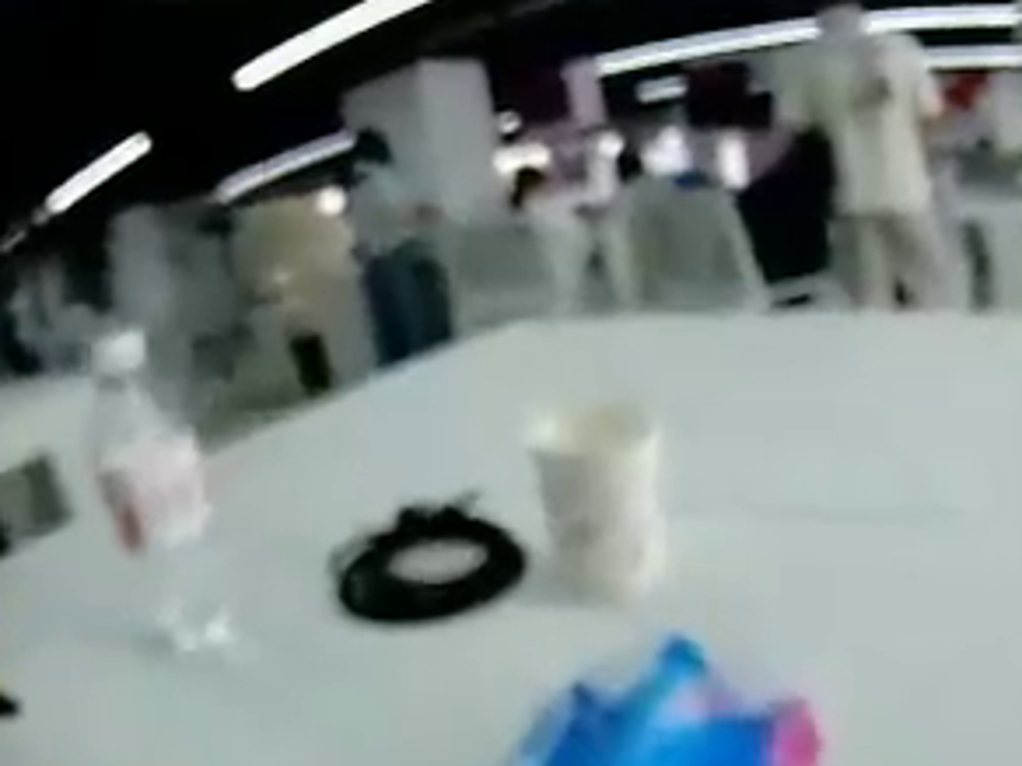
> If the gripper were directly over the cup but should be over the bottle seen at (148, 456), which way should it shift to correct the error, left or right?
left
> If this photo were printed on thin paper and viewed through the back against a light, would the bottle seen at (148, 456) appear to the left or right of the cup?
right
